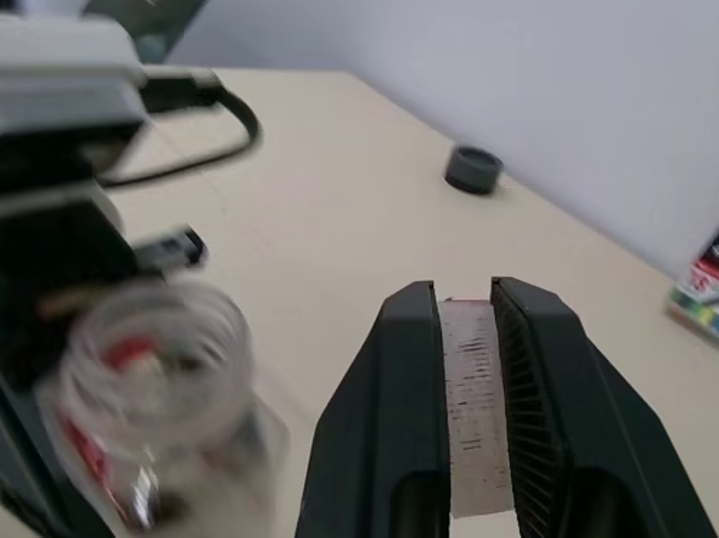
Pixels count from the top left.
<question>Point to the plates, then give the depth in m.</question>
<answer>plates not found</answer>
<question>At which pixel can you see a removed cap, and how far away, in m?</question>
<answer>column 474, row 171, 0.664 meters</answer>
